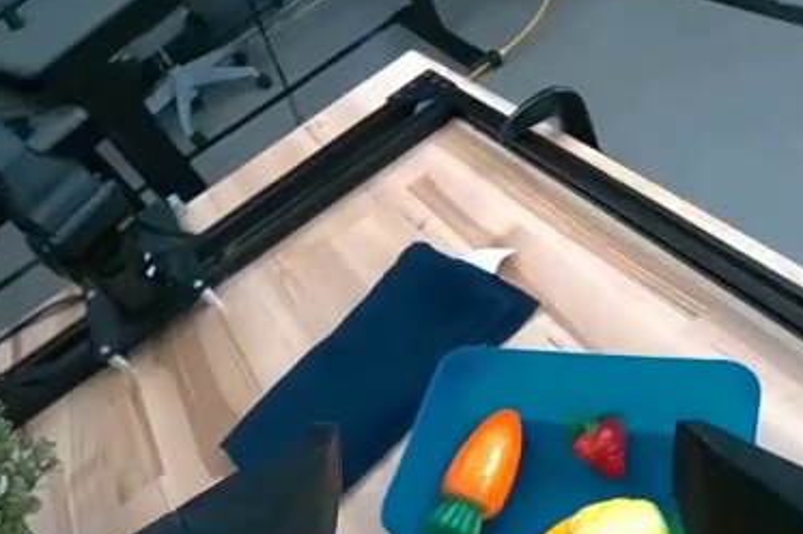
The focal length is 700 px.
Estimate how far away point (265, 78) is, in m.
3.027
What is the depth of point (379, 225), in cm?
66.3
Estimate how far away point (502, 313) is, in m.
0.518
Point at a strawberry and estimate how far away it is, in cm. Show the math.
Pixel: (599, 444)
Opposite edges: (599, 418), (599, 472)
Span in pixels = 472 - 418 = 54 px
Actual span ≈ 3.1 cm
Depth = focal length * actual span / span in pixels = 700 * 3.1 / 54 = 40.2 cm
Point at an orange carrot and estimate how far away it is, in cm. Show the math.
Pixel: (481, 476)
Opposite edges: (453, 463), (509, 491)
Span in pixels = sqrt((509 - 453)^2 + (491 - 463)^2) = 63 px
Actual span ≈ 3.7 cm
Depth = focal length * actual span / span in pixels = 700 * 3.7 / 63 = 41.1 cm
